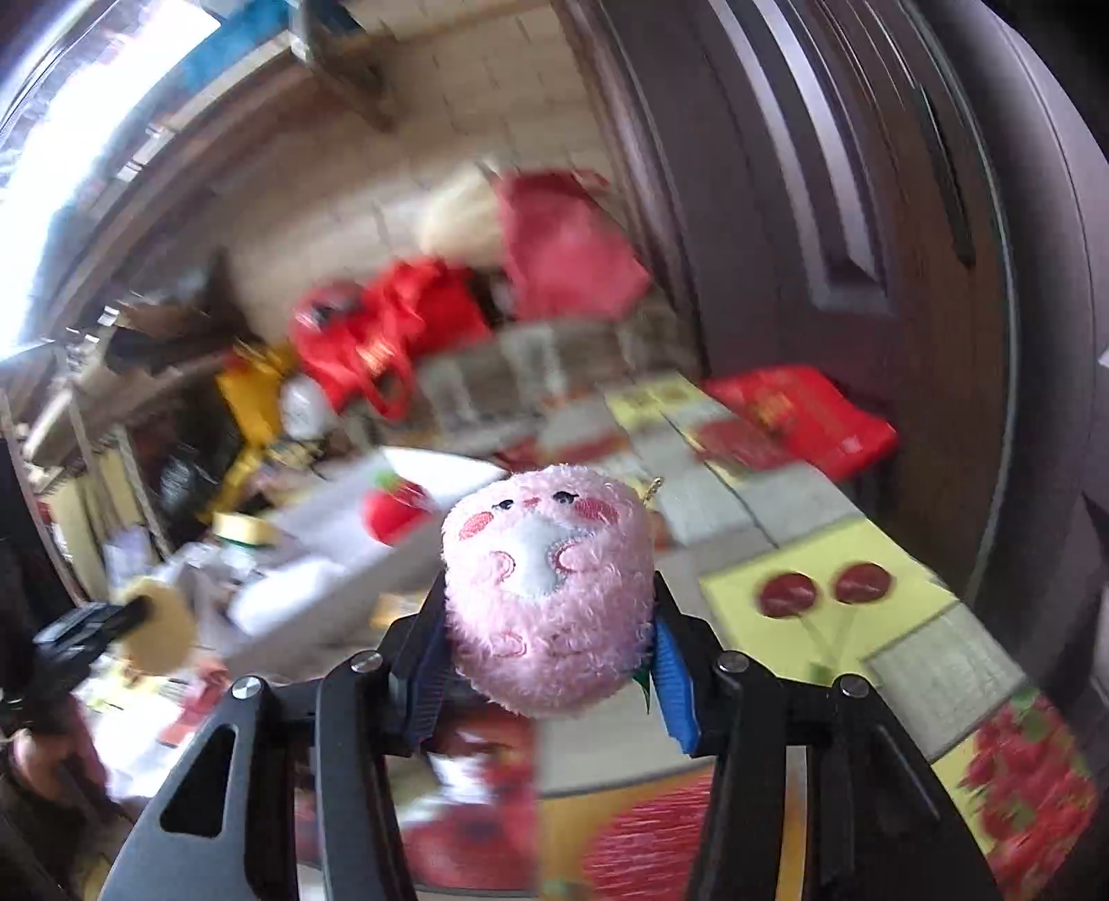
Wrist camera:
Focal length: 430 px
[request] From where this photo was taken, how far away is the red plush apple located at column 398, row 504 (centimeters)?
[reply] 37.9 cm.
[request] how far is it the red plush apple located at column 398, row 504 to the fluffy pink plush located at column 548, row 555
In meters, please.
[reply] 0.317 m.
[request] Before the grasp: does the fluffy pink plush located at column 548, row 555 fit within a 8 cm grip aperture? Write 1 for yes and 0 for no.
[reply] 1
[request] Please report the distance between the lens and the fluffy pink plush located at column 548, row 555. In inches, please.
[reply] 3.8 in.
